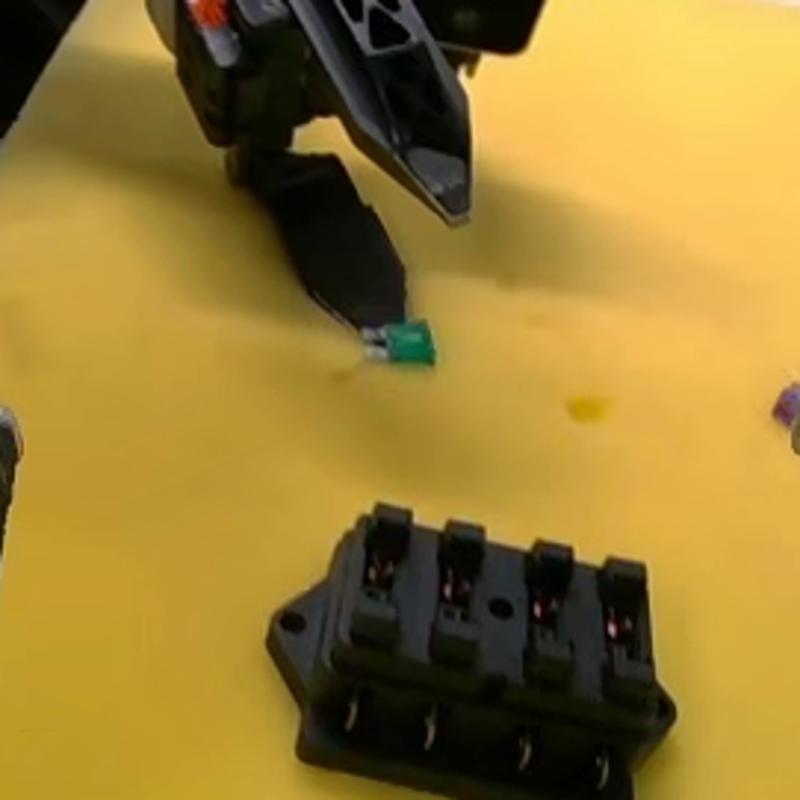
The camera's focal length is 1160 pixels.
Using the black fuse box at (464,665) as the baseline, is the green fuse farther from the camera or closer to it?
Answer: Farther.
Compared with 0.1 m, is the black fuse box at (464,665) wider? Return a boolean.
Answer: False
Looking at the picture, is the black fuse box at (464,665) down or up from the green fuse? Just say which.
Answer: Down.
